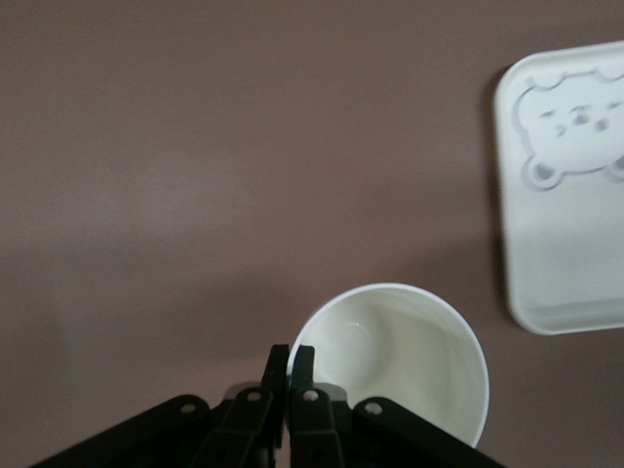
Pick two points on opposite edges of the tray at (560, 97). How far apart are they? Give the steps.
Physical span ~ 22.4 cm
Edges: (559, 51), (559, 332)
Apparent span = 332 - 51 = 281 px
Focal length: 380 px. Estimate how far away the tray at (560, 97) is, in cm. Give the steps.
Depth = focal length * physical span / apparent span = 380 * 22.4 / 281 = 30.3 cm
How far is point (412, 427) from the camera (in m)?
0.103
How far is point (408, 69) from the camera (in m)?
0.301
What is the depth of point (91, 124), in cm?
31.6
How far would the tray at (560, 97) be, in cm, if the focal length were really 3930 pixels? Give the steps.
Depth = focal length * physical span / apparent span = 3930 * 22.4 / 281 = 313.3 cm
